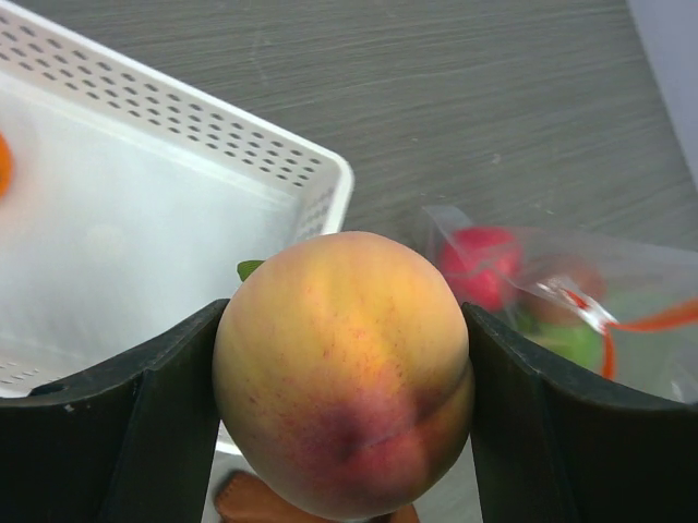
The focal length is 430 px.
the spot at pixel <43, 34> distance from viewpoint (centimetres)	25.8
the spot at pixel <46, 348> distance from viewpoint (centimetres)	29.4
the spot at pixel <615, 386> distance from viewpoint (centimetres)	7.9
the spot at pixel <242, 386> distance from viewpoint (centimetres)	10.0
